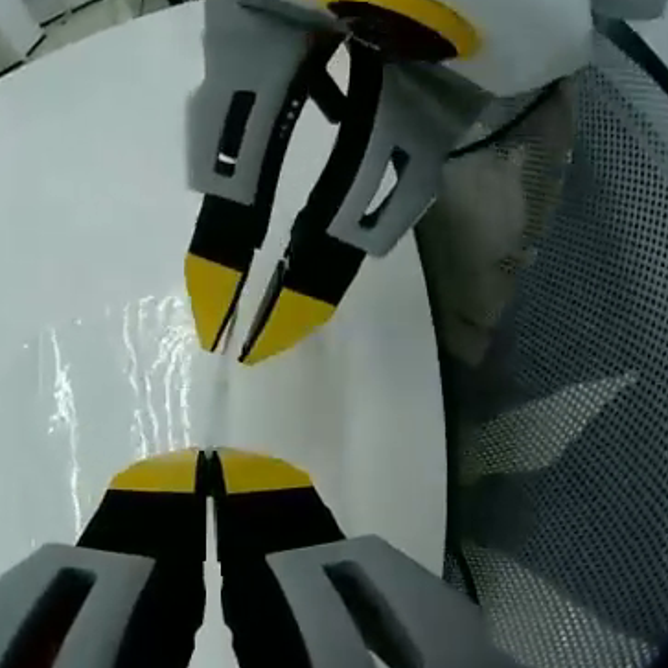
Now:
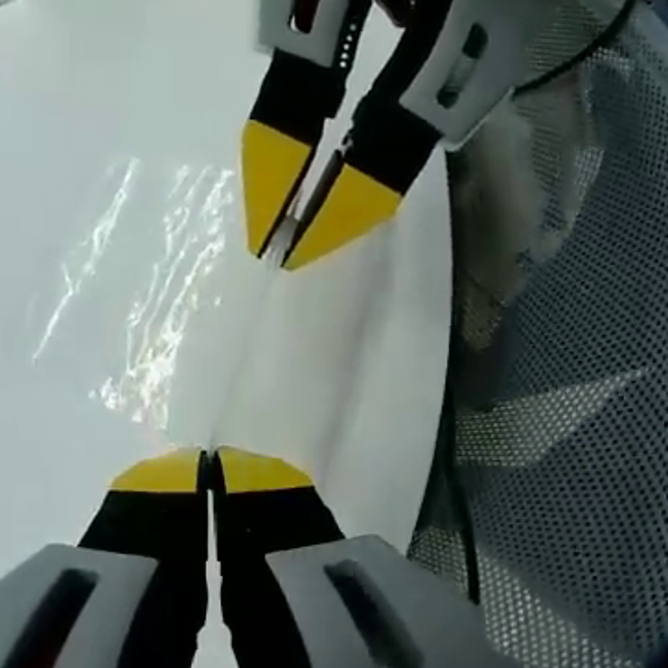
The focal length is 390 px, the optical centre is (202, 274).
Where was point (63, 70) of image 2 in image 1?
[16, 187]
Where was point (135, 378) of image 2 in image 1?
hidden
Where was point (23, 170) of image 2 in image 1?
out of view
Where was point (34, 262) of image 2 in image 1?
[29, 406]
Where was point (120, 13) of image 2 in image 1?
[62, 114]
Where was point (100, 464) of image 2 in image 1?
hidden
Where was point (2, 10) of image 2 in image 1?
out of view
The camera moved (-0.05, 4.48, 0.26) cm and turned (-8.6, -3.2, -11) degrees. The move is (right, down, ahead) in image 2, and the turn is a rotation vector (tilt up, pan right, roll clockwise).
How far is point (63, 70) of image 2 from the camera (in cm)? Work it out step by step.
Same point in image 1: (16, 187)
Lens distortion: too large to triangulate
Estimated depth ~ 42.2 cm
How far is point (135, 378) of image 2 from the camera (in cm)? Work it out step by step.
Same point in image 1: hidden, so can't triangulate
Estimated depth ~ 21.9 cm
